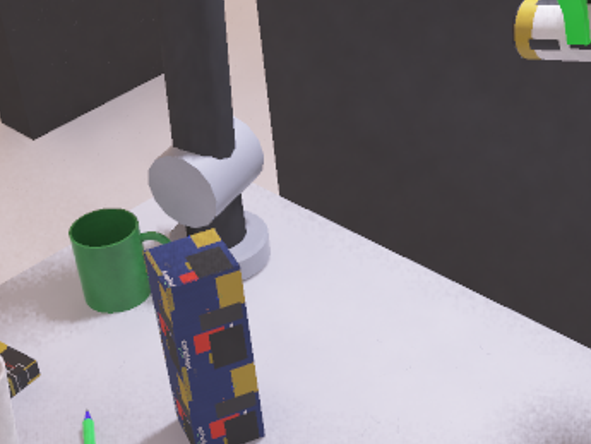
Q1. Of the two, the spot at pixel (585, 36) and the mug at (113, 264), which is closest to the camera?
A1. spot at pixel (585, 36)

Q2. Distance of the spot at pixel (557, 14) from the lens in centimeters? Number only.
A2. 108.5

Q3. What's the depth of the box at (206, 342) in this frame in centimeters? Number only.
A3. 114.8

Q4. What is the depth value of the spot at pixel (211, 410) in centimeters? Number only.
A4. 119.3

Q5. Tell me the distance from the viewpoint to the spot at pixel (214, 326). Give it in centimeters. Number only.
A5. 114.3

